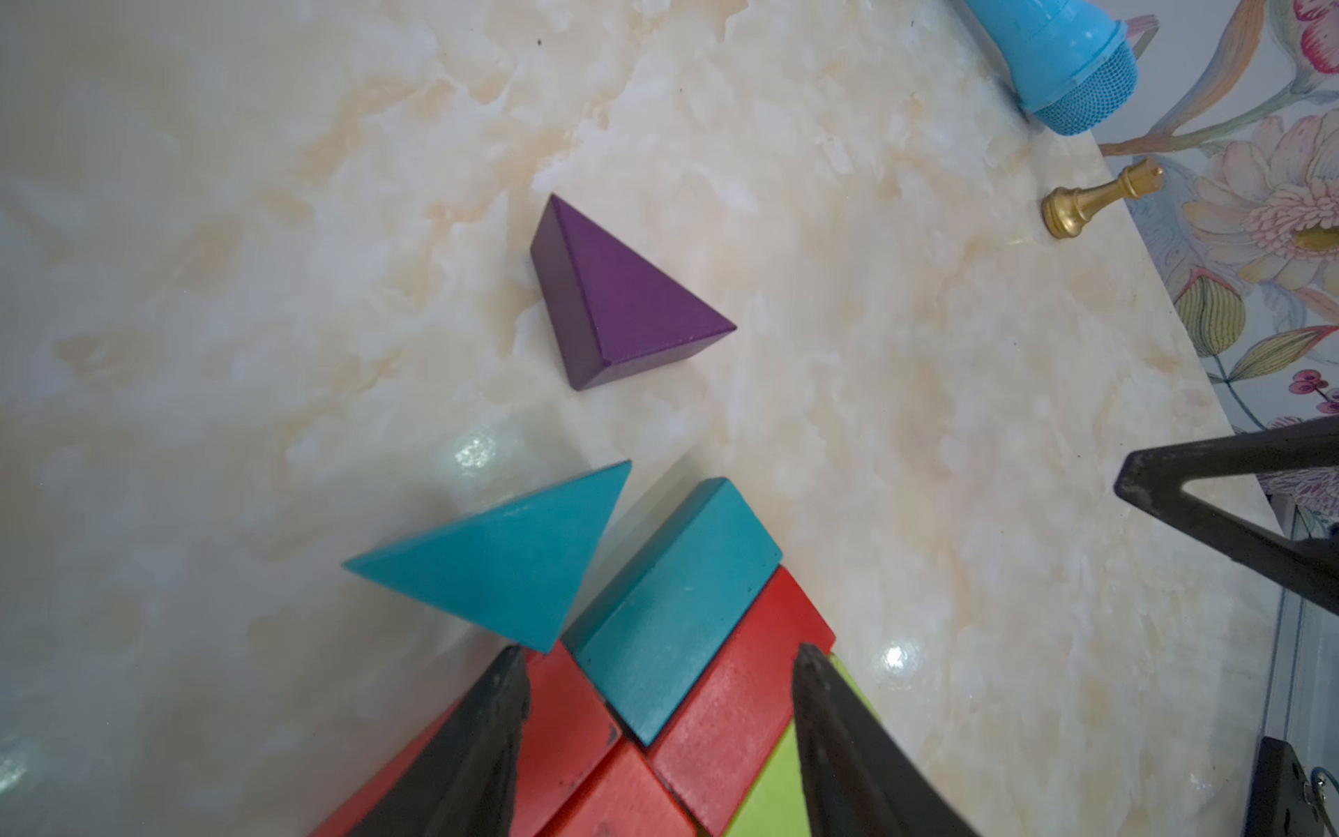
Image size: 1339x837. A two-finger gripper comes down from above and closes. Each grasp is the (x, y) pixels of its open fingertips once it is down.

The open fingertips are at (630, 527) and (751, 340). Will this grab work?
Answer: No

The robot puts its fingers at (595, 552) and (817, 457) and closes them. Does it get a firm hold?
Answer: No

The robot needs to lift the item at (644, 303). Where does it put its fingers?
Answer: [[474, 202], [724, 404]]

